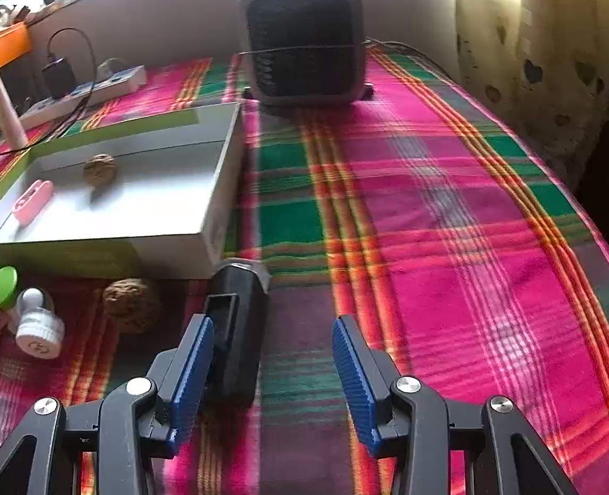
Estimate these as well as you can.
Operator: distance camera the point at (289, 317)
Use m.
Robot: 0.152 m
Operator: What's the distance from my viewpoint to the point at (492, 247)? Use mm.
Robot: 174 mm
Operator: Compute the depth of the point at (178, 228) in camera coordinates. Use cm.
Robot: 19.4 cm
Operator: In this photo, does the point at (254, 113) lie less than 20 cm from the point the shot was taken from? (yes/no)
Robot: No
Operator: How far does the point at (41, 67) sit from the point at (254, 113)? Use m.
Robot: 0.615 m
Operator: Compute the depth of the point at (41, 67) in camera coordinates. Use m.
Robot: 0.461 m
